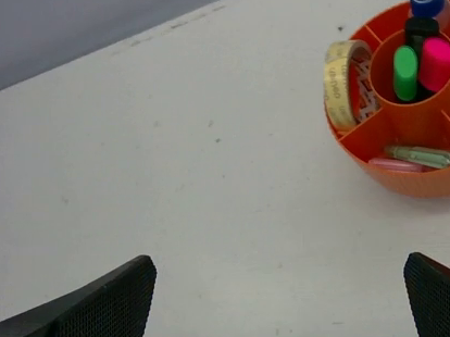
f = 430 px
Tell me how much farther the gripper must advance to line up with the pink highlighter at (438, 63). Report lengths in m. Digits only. 0.172
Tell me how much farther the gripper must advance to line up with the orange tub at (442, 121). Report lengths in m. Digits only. 0.168
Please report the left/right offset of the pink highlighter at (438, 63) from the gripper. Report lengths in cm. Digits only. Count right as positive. 10.5
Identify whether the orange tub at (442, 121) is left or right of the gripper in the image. right
